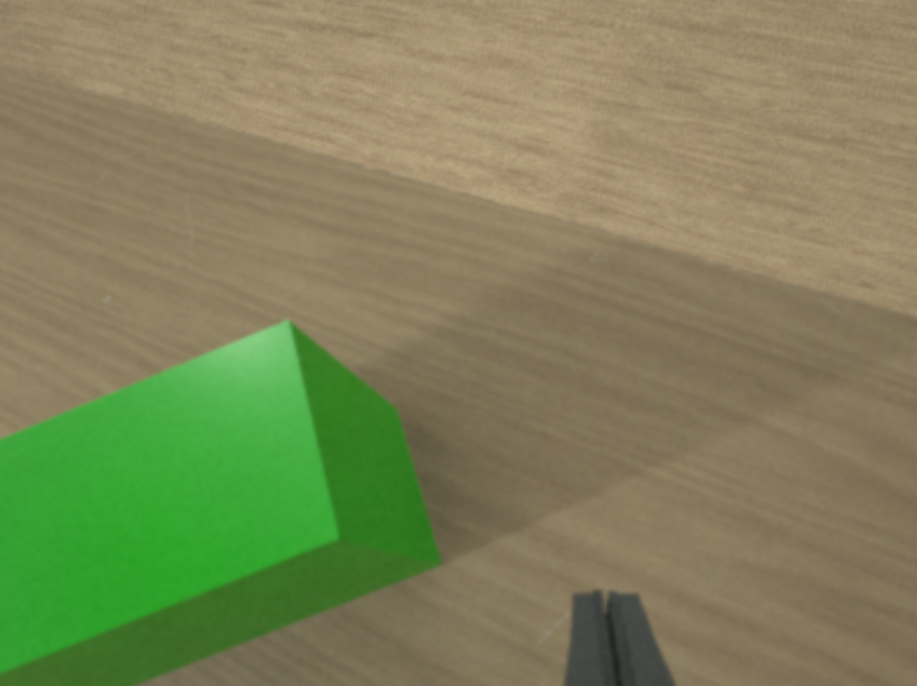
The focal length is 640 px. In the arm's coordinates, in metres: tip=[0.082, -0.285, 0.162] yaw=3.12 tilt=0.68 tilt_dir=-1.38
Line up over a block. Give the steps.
Block: pixel (163, 529)
Going straight down, the gripper lands at: (621, 623)
Gap right in the picture ≈ -0.084 m
Gap up in the picture ≈ 0.016 m
Picture right, in the arm's axes = (cos(yaw), sin(yaw)) = (cos(3.12), sin(3.12)) = (-1.000, 0.022)
Picture up, in the arm's axes = (-sin(yaw), cos(yaw)) = (-0.022, -1.000)
Move = gap right × picture right + gap up × picture up = -0.084 × (-1.000, 0.022) + 0.016 × (-0.022, -1.000) = (0.084, -0.018) m
Target = tip + move = (0.082, -0.285) + (0.084, -0.018) = (0.166, -0.303) m
Distance to move = √(0.084² + (-0.018)²) = 0.086 m
Lined up to begin with (within 0.02 m)? 0.086 ≥ 0.02, so no
